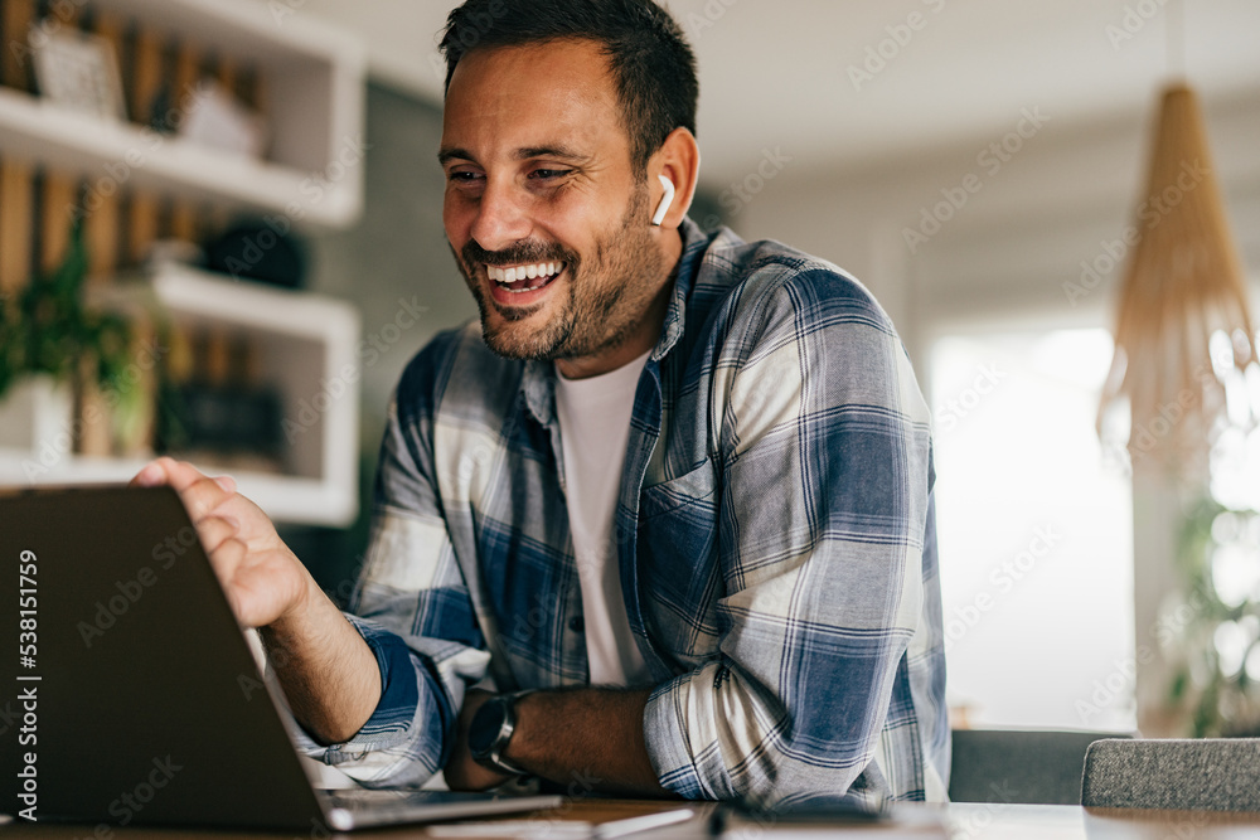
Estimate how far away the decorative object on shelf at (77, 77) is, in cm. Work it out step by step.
Endpoints: (31, 29), (125, 117)
Actual size ≈ 28.3 cm
Apparent size = √((125 - 31)² + (117 - 29)²) = 129 px
Focal length ≈ 1180 px
Depth = focal length · actual size / apparent size = 1180 · 28.3 / 129 = 258.9 cm
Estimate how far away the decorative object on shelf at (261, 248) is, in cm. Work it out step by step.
Endpoints: (202, 244), (307, 269)
Actual size ≈ 27.3 cm
Apparent size = √((307 - 202)² + (269 - 244)²) = 108 px
Depth = focal length · actual size / apparent size = 1180 · 27.3 / 108 = 298.3 cm
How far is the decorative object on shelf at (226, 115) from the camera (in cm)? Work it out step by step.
Endpoints: (181, 113), (265, 139)
Actual size ≈ 22.0 cm
Apparent size = √((265 - 181)² + (139 - 113)²) = 88 px
Depth = focal length · actual size / apparent size = 1180 · 22.0 / 88 = 295.0 cm
